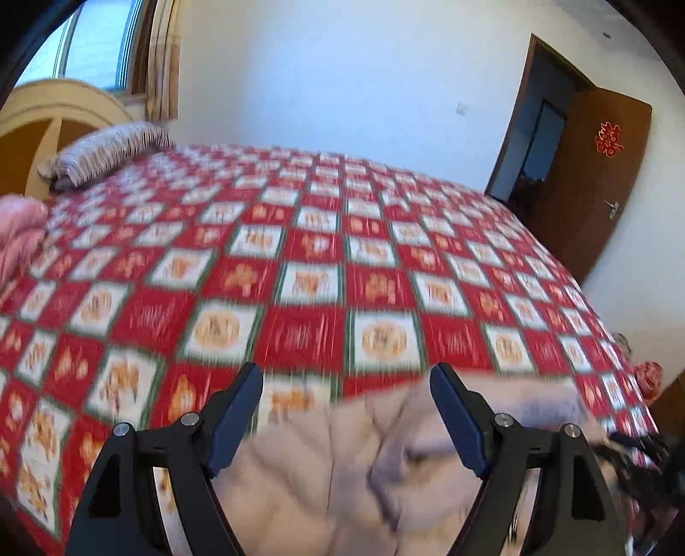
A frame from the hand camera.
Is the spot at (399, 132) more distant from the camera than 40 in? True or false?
True
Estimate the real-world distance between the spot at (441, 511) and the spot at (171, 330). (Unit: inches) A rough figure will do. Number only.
12
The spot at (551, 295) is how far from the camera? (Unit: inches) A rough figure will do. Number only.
19
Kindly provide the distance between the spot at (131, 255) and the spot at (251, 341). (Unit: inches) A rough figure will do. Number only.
11
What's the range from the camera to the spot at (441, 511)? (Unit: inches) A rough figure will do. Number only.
5
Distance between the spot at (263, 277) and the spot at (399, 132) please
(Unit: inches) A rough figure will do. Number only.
69
